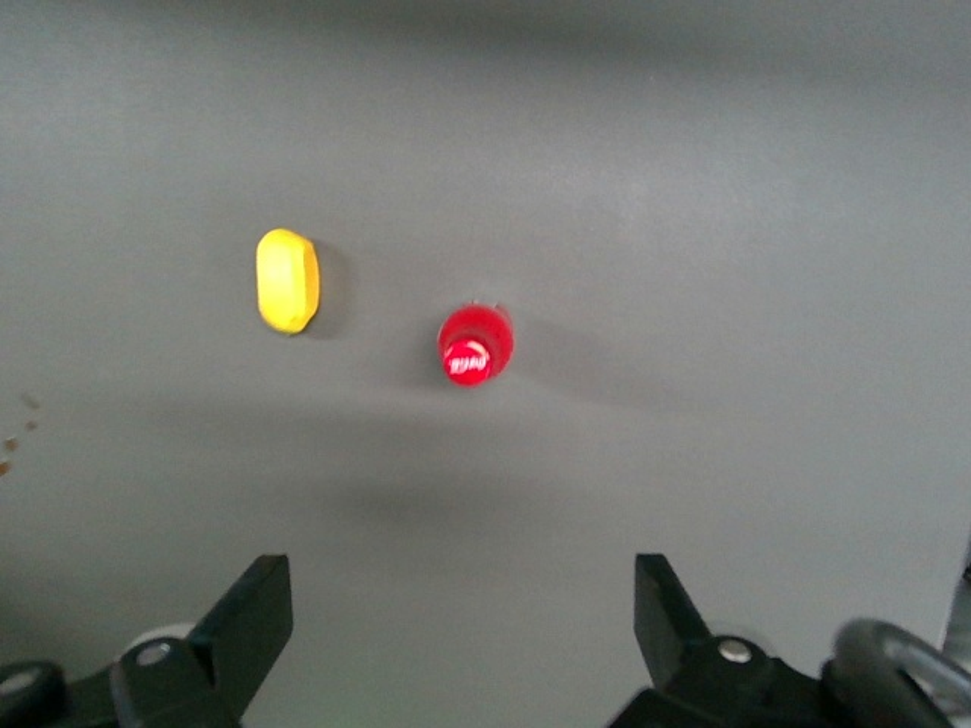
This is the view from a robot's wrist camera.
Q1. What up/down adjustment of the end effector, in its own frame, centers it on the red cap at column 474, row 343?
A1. 0.043 m up.

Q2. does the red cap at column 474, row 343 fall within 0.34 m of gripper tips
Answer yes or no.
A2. Yes.

